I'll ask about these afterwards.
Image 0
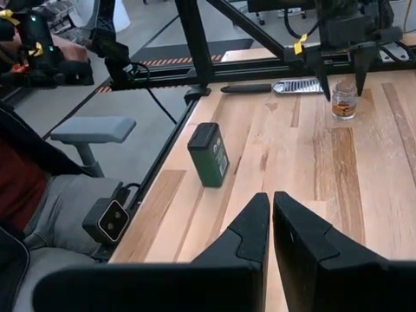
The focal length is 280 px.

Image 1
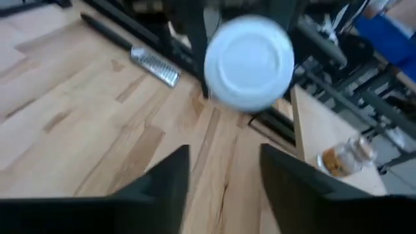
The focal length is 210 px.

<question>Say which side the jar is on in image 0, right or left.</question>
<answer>right</answer>
